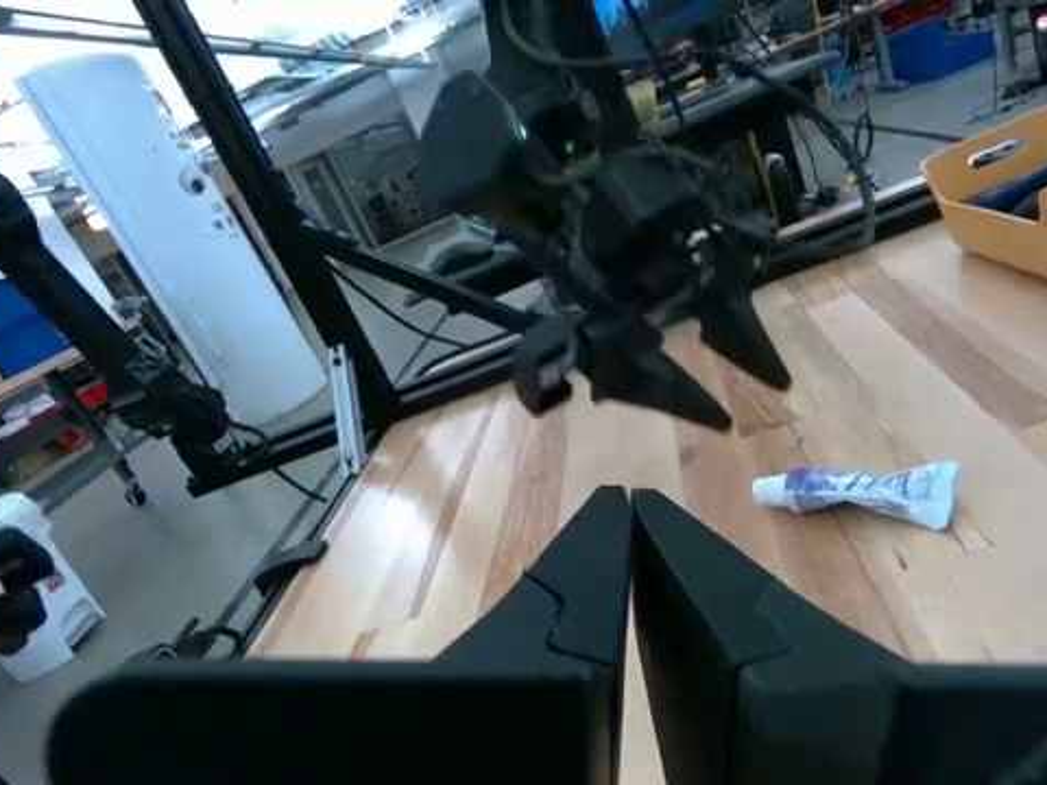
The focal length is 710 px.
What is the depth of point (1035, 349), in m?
0.428
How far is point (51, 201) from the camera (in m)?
3.843
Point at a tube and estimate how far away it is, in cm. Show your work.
Position in the image: (864, 491)
Edges: (769, 505), (956, 495)
Size in pixels = √((956 - 769)² + (505 - 495)²) = 187 px
Actual size ≈ 9.2 cm
Distance from the camera = focal length × actual size / size in pixels = 710 × 9.2 / 187 = 34.9 cm
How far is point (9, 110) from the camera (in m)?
3.634
